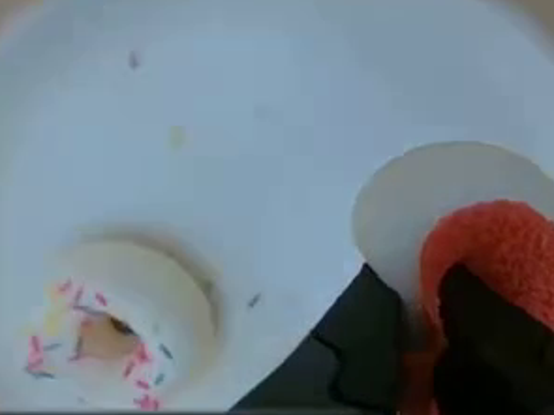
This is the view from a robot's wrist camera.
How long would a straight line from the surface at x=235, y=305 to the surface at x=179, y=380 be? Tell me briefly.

Straight line: 25 mm.

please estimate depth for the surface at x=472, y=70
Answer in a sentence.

It's roughly 143 mm from the lens.

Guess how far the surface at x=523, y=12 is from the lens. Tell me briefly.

Close to 142 mm.

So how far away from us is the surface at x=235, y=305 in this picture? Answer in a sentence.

Its depth is about 180 mm.

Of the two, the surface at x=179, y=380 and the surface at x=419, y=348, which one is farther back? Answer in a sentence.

The surface at x=179, y=380 lies farther out.

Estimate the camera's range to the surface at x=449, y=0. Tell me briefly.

Maybe 135 mm.

